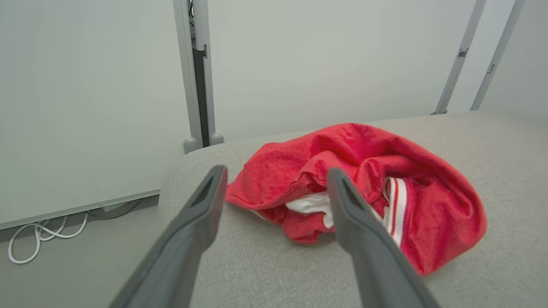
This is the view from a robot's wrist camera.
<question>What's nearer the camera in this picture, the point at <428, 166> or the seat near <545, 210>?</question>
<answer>The point at <428, 166> is closest.</answer>
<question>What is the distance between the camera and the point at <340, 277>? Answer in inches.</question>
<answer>9.9 in, roughly.</answer>
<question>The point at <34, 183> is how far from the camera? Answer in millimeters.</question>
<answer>Around 636 mm.</answer>
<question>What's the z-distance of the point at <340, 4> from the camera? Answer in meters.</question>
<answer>Close to 0.725 m.</answer>
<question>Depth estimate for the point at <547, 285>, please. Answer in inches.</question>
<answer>It's 9.9 in away.</answer>
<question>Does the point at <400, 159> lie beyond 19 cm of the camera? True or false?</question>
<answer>true</answer>
